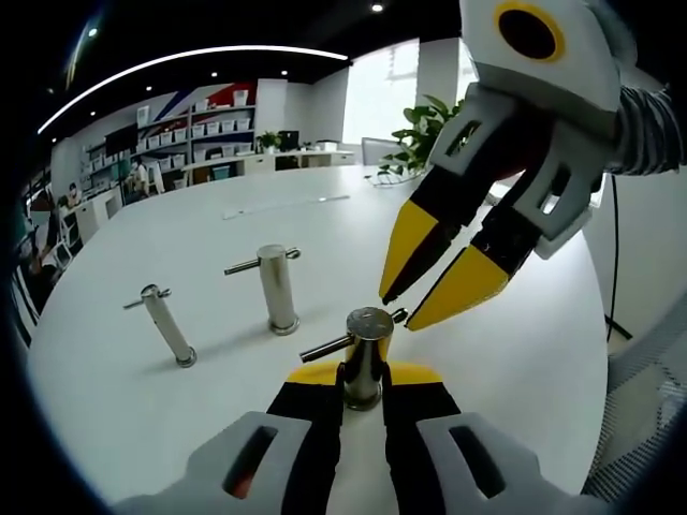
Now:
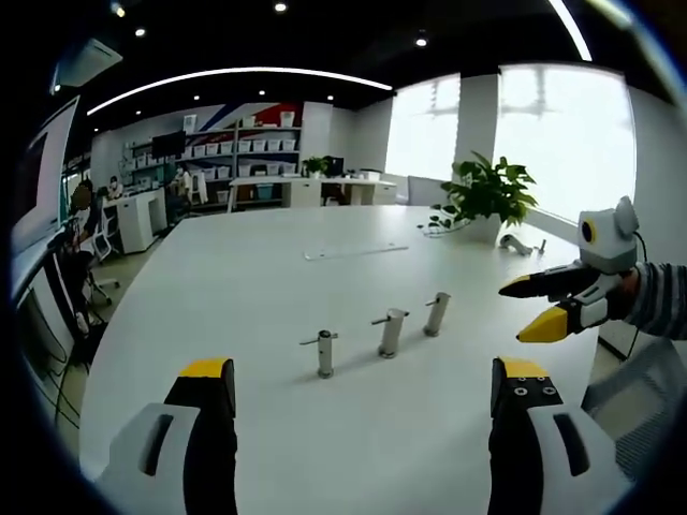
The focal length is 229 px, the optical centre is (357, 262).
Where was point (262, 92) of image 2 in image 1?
[214, 74]
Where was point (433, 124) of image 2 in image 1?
[391, 90]
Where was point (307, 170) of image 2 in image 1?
[261, 146]
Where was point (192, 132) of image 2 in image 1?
[146, 124]
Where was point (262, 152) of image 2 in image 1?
[216, 135]
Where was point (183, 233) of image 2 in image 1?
[117, 219]
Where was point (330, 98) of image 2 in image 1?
[284, 73]
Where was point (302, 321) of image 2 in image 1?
[186, 287]
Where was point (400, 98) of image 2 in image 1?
[357, 67]
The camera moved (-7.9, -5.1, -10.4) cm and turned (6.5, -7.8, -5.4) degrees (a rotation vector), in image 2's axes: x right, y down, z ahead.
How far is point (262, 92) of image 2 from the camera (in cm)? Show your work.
In image 1: (214, 74)
Lens distortion: too large to triangulate
Depth by eye ≈ 382.6 cm
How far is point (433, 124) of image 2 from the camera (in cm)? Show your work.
In image 1: (391, 90)
Lens distortion: too large to triangulate
Depth by eye ≈ 315.3 cm
